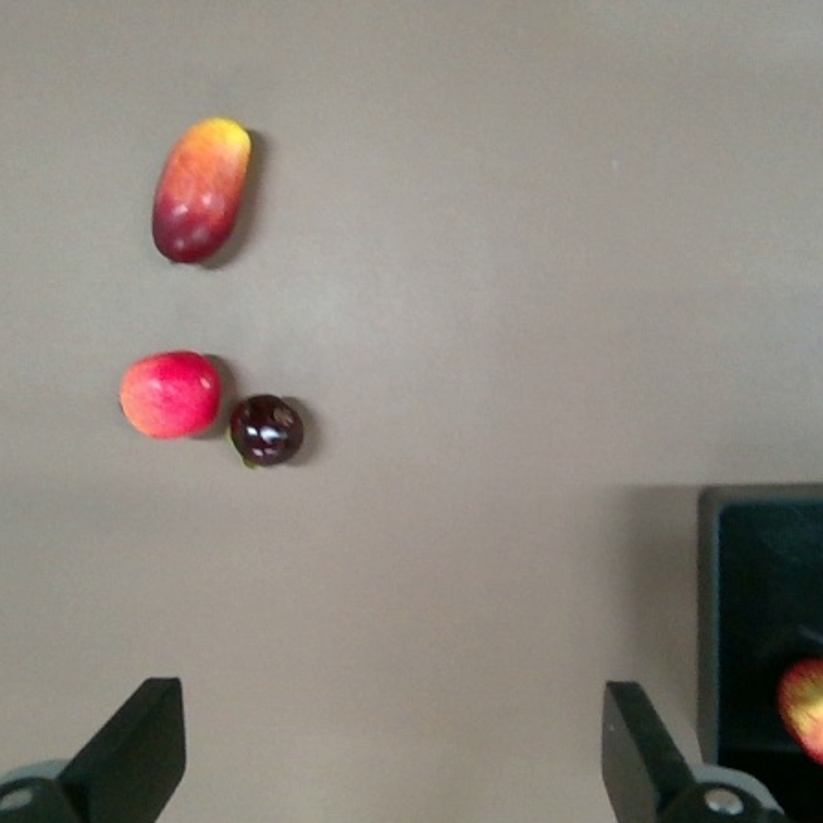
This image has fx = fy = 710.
If you pull the mango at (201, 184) toward the centre of the photo, on which side of it are you, left or right?
right
Which way must the camera pan, left or right, for the mango to arrive at the middle of the frame?
left
